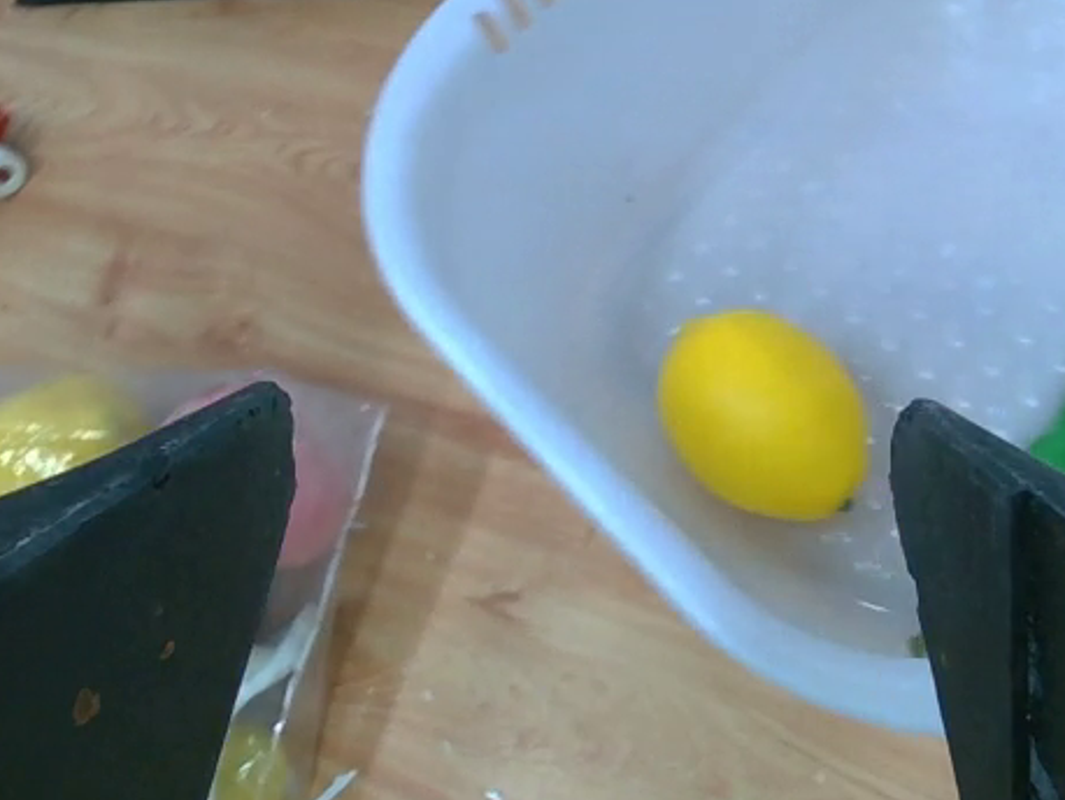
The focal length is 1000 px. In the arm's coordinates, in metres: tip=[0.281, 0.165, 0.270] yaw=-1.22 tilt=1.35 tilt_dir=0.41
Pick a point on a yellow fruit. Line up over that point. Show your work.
Yellow fruit: at (759, 394)
Where the gripper would land: (717, 562)
Gap right in the picture ≈ 0.005 m
Gap up in the picture ≈ 0.072 m
Picture right, in the arm's axes = (cos(yaw), sin(yaw)) = (cos(-1.22), sin(-1.22)) = (0.344, -0.939)
Picture up, in the arm's axes = (-sin(yaw), cos(yaw)) = (0.939, 0.344)
Move = gap right × picture right + gap up × picture up = 0.005 × (0.344, -0.939) + 0.072 × (0.939, 0.344) = (0.069, 0.020) m
New position = tip + move = (0.281, 0.165) + (0.069, 0.020) = (0.350, 0.185) m
Distance to move = √(0.069² + 0.020²) = 0.072 m
Lined up before the move (within 0.02 m)? 0.072 ≥ 0.02, so no
